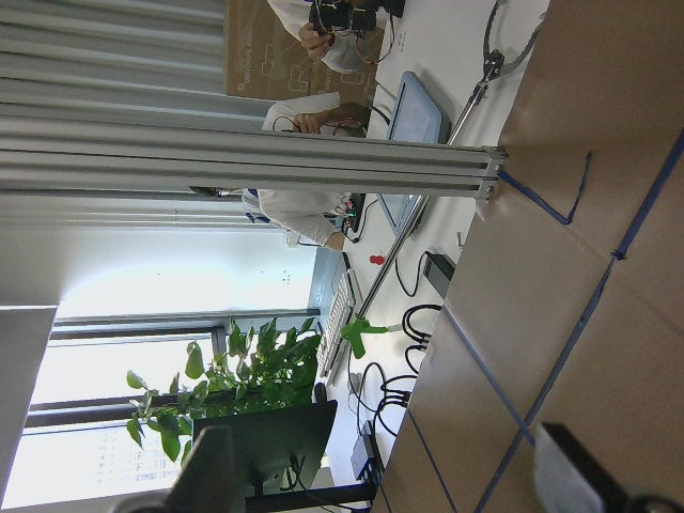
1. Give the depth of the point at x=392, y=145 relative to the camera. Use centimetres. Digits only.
58.8
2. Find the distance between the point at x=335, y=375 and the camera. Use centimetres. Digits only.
156.9
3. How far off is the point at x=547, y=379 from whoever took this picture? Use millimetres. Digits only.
573
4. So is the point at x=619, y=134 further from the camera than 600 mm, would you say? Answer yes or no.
no
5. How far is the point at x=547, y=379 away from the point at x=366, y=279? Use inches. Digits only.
30.3
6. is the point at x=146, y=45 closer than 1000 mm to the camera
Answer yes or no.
no
